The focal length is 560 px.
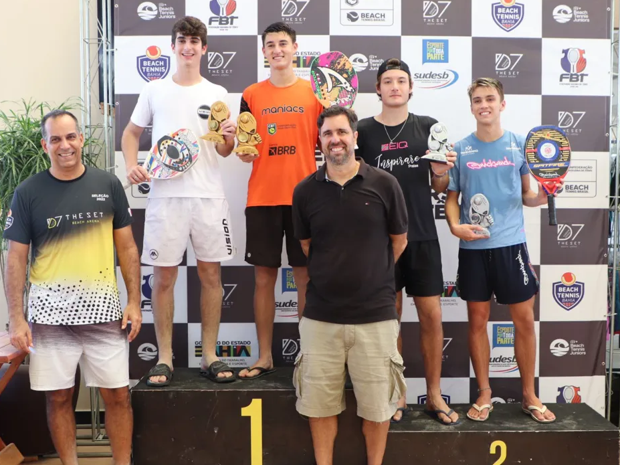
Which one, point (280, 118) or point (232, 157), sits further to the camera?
point (232, 157)

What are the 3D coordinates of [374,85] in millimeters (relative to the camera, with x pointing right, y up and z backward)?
(397, 900, -3441)

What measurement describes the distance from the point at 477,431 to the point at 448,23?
235cm

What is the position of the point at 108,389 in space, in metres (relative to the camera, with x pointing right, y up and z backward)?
(-0.95, -0.74, -2.67)

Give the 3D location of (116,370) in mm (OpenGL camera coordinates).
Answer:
(-908, -645, -2641)

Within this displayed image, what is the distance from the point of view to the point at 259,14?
341 centimetres

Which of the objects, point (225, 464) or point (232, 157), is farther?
point (232, 157)

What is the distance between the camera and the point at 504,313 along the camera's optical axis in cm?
352

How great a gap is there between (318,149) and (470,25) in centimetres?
121

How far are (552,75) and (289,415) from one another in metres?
2.55

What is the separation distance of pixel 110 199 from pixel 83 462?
1628 mm

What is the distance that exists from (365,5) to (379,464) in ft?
8.46

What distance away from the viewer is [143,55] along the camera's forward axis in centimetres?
341

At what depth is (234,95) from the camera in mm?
3436

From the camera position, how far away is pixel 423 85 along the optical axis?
3435 millimetres

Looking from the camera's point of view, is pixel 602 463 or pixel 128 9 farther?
pixel 128 9

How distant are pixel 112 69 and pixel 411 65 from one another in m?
1.87

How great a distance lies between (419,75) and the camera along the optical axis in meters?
3.43

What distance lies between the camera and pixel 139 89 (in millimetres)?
3431

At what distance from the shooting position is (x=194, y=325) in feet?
11.5

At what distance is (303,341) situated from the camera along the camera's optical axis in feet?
8.41
